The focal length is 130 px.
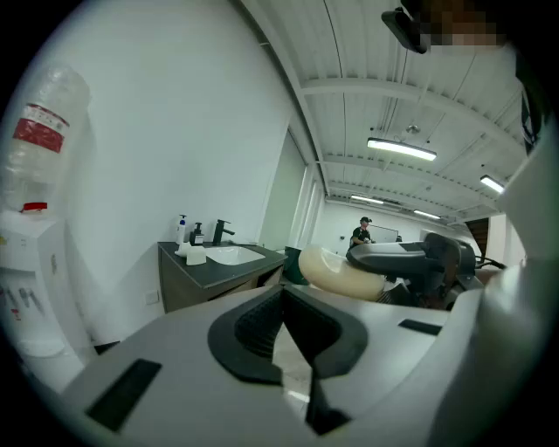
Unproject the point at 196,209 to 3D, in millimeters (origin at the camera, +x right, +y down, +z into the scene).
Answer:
(-529, -73, 745)

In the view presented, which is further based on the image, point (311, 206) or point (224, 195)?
point (311, 206)

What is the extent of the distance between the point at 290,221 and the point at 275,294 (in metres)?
2.33

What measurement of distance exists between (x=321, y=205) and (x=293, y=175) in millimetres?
2035

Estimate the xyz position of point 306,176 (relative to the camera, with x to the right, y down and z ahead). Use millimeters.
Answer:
(560, -965, 2779)

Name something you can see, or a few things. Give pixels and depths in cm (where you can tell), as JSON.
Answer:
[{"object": "black faucet", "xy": [219, 231], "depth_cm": 87.2}, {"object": "water dispenser", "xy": [35, 218]}, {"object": "dark sink counter", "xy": [210, 271], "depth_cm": 50.5}, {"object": "soap", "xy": [335, 268]}]

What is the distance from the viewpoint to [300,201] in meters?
2.70

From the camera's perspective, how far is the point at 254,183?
118.2cm

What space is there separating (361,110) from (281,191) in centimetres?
177.6

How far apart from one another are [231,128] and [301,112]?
1663mm

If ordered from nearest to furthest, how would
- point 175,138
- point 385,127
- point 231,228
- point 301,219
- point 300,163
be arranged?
point 175,138 < point 231,228 < point 385,127 < point 300,163 < point 301,219

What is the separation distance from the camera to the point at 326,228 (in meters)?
4.14

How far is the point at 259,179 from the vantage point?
123.7cm

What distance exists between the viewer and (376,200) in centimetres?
370.8

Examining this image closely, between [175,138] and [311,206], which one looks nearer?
[175,138]

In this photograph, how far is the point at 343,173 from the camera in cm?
330.9

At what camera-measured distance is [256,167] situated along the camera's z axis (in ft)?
3.79

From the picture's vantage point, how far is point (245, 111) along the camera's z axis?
0.88m
